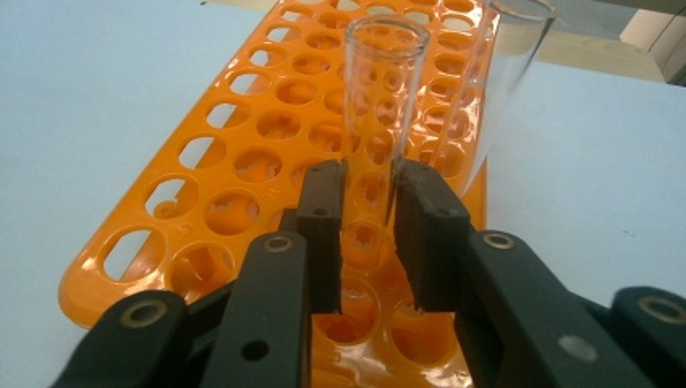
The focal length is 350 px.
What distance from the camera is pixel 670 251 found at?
175mm

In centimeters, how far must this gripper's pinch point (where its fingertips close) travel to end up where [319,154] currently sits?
3.7

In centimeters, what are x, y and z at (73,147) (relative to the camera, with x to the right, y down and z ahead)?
(-15.2, -2.6, 19.7)

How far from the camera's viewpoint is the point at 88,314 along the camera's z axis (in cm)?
9.9

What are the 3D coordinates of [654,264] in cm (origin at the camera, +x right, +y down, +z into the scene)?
(15.2, 3.5, 17.1)

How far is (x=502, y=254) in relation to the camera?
0.221 feet

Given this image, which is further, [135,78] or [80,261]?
[135,78]

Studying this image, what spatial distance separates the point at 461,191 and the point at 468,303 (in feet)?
0.19

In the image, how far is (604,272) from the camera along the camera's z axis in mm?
166

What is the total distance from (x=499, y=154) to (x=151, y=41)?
0.26 metres

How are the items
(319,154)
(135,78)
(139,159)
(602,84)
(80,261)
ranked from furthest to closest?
(602,84) → (135,78) → (139,159) → (319,154) → (80,261)

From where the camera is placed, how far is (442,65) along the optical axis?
0.598 ft

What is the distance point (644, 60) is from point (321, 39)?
0.32 m

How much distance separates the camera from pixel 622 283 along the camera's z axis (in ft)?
0.54

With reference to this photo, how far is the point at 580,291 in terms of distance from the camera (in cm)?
16.0

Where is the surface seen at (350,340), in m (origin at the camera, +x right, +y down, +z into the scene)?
(0.002, 0.041, 0.099)

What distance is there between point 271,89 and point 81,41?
0.668ft

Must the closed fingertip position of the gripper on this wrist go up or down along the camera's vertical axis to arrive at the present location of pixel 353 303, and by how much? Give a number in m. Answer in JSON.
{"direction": "down", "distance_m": 0.023}

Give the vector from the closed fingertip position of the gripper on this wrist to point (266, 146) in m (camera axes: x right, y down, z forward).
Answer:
(-0.038, -0.025, 0.024)

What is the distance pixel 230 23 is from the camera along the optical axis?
28.4 centimetres

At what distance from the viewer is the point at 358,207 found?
8.9cm

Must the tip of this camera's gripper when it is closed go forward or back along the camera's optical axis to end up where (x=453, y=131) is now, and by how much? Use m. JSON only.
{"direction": "forward", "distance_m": 0.032}

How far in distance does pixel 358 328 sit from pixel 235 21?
0.898ft

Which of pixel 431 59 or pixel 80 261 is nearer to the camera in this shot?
pixel 80 261

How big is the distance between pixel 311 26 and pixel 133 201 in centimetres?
13.2

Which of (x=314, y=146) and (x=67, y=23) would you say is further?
(x=67, y=23)

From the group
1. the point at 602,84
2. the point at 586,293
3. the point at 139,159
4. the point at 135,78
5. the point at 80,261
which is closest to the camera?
the point at 80,261
